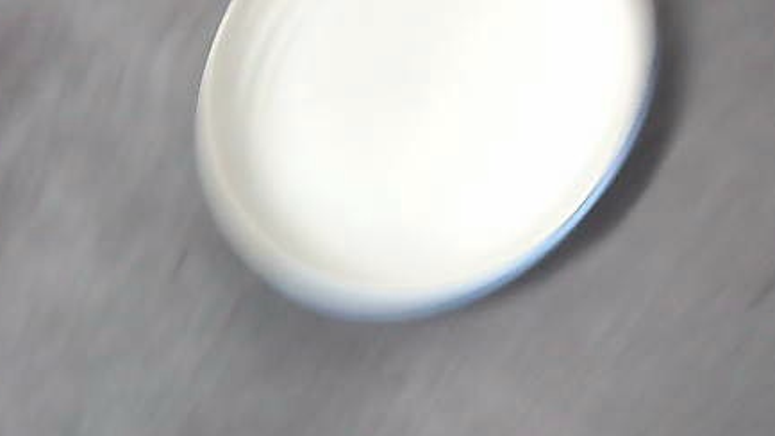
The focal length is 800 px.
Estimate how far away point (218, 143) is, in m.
0.39
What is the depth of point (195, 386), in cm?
38.2
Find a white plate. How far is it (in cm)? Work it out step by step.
Pixel: (422, 100)
Endpoints: (197, 116), (645, 116)
Apparent span = 645 - 197 = 448 px
Real span ~ 20.9 cm
Depth = focal length * real span / apparent span = 800 * 20.9 / 448 = 37.3 cm
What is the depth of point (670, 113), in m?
0.35
